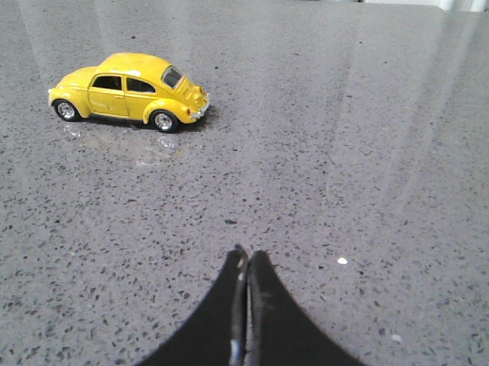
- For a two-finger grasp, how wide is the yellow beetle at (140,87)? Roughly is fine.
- Approximately 5 centimetres.
